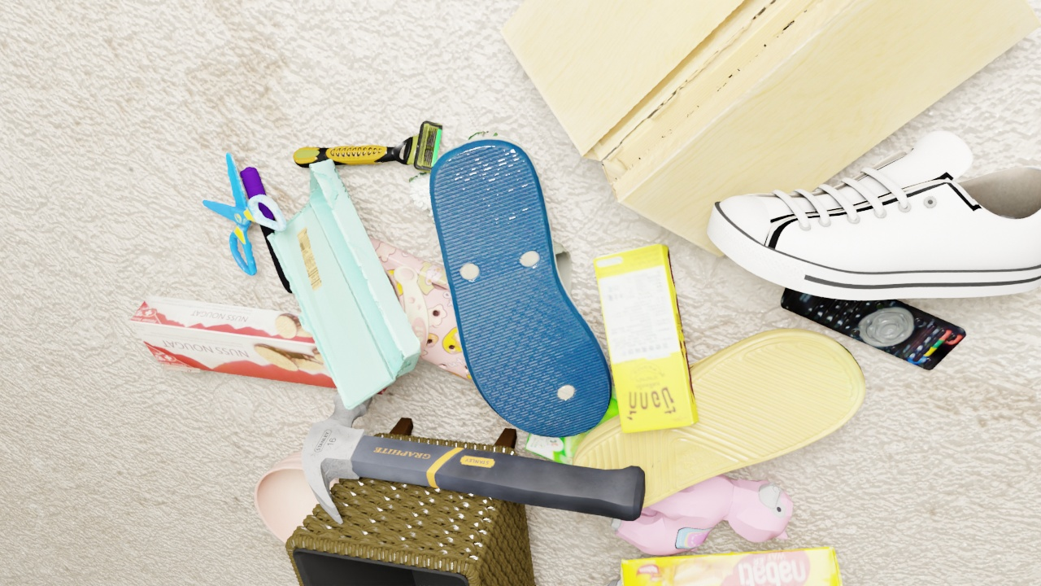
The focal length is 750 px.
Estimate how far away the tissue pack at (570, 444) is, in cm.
73.2
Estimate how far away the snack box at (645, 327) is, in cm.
61.8
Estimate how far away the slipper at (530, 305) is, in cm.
63.5
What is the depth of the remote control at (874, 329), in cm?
60.1
